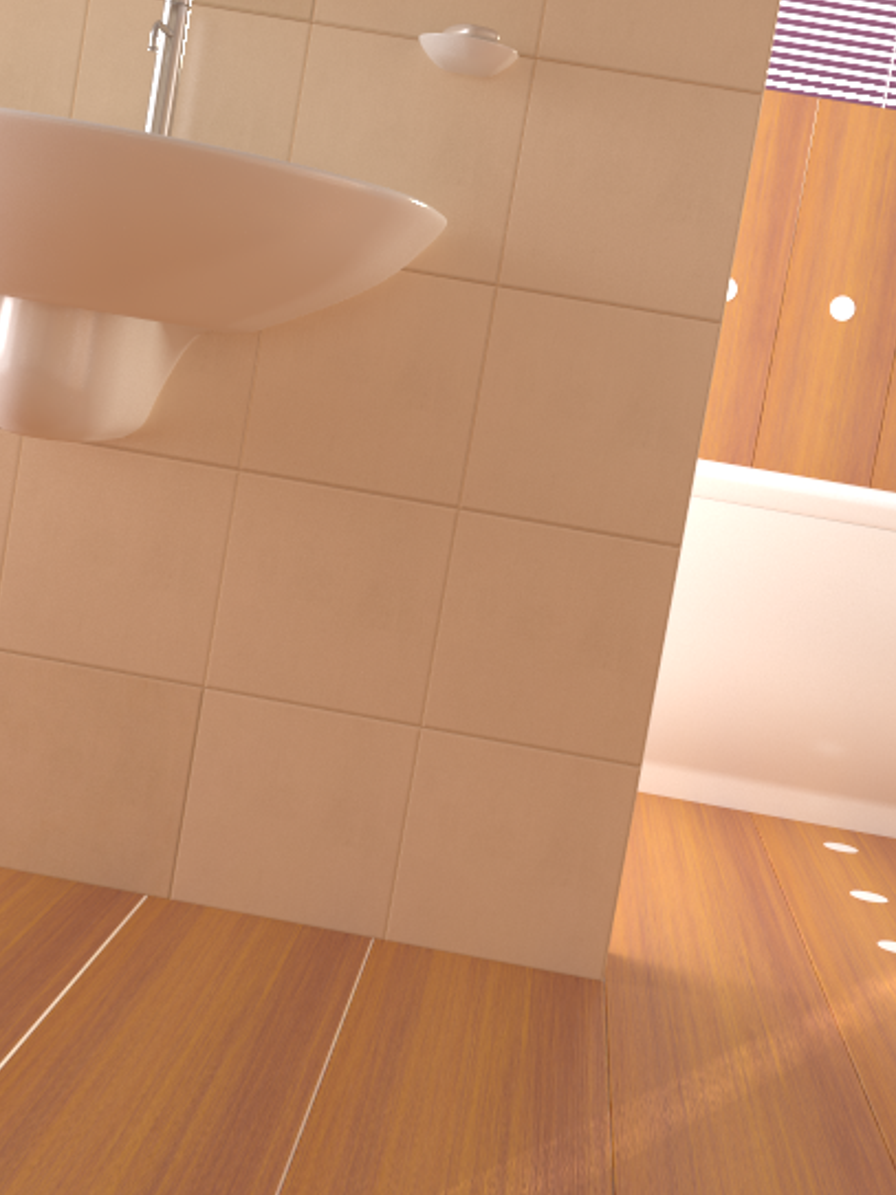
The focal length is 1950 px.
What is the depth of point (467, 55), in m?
2.227
